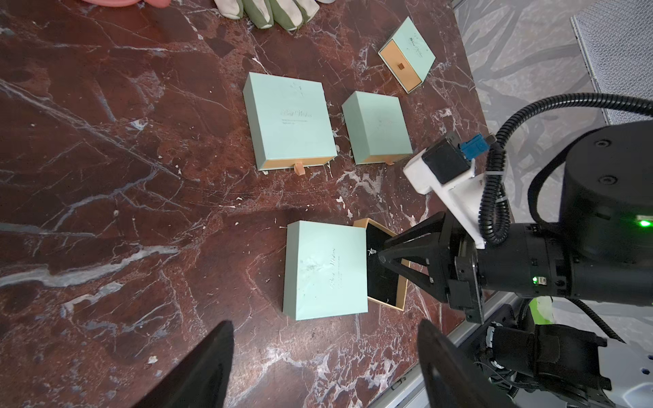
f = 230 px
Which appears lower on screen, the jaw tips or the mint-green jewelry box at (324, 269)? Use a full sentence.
In the picture, the jaw tips appear lower than the mint-green jewelry box at (324, 269).
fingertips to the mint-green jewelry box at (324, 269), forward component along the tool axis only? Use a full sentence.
Looking down the gripper's axis, the fingertips are behind the mint-green jewelry box at (324, 269) by 128 millimetres.
